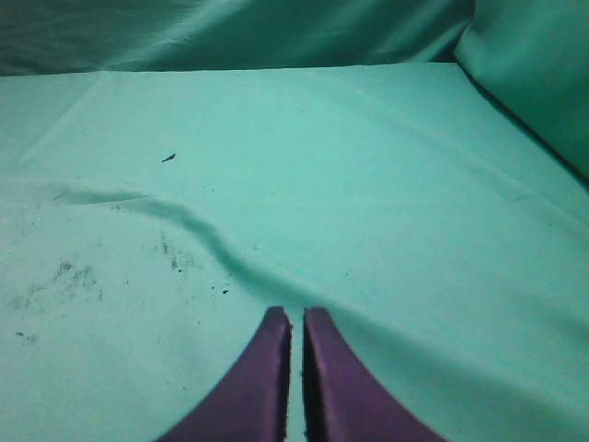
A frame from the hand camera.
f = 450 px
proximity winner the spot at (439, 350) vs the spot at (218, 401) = spot at (218, 401)
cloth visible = yep
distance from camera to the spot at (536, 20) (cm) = 45
